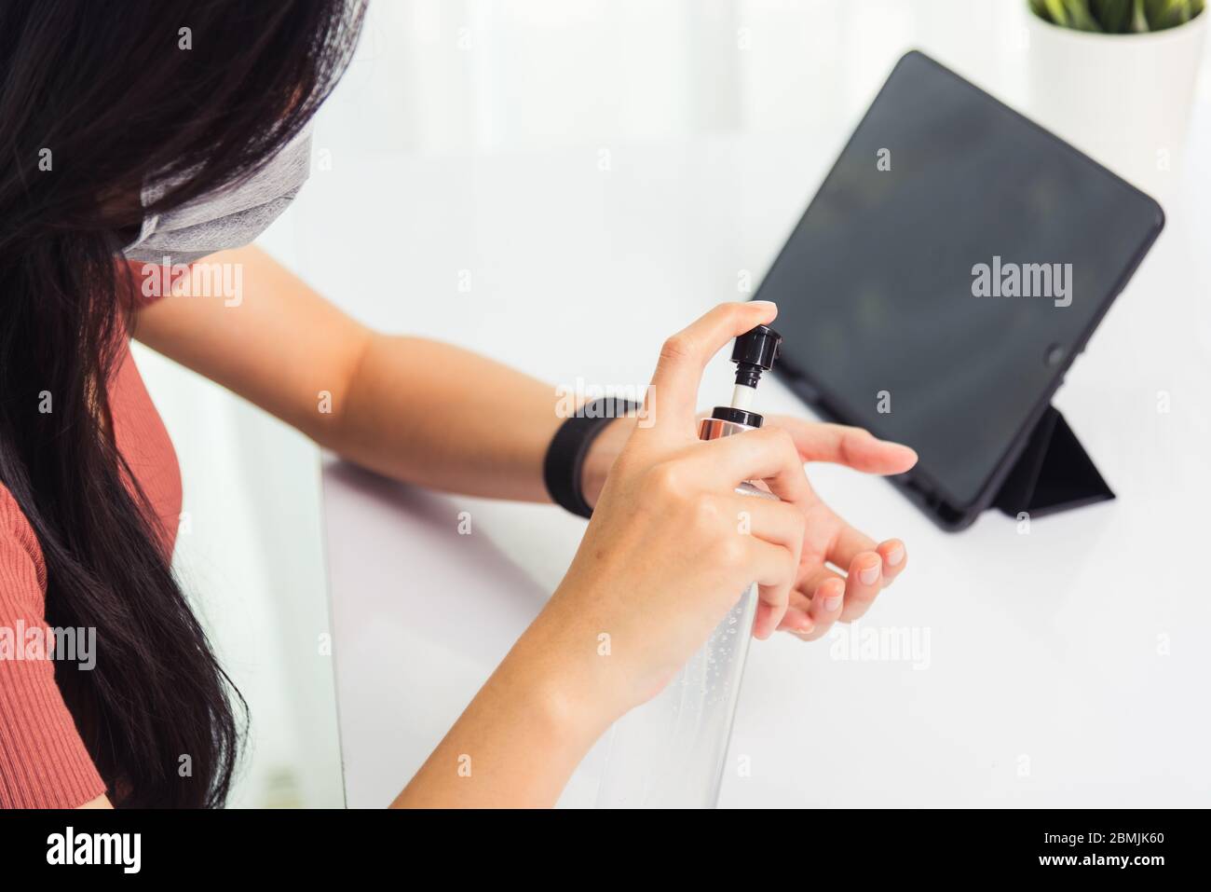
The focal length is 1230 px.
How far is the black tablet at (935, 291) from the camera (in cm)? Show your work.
Endpoints: (764, 275), (1113, 495)
True span ≈ 26.1 cm
Span in pixels = √((1113 − 764)² + (495 − 275)²) = 413 px
Distance = focal length × true span ÷ span in pixels = 1230 × 26.1 ÷ 413 = 77.7 cm
